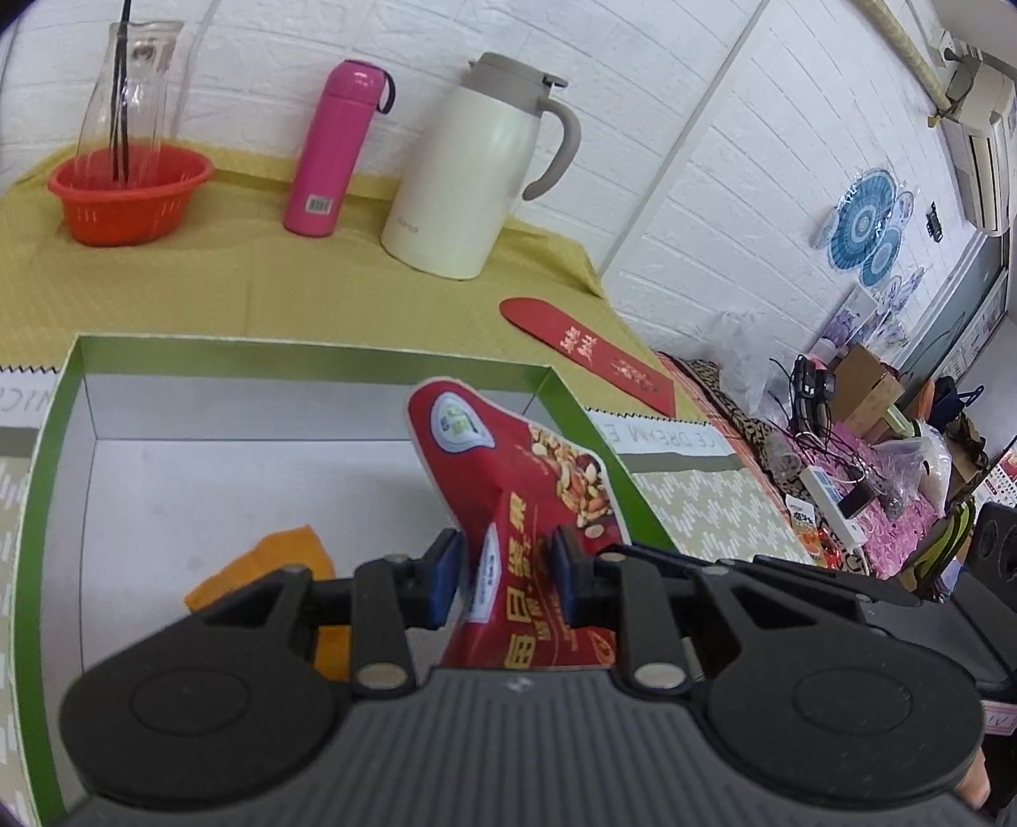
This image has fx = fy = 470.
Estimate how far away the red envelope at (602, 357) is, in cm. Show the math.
True size: about 22.6 cm
Edge pixels: (506, 299), (675, 401)
Apparent size = sqrt((675 - 506)^2 + (401 - 299)^2) = 197 px
Depth = focal length * true size / apparent size = 470 * 22.6 / 197 = 53.9 cm
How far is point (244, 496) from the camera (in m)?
0.20
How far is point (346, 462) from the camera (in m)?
0.25
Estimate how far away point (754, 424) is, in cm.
84.0
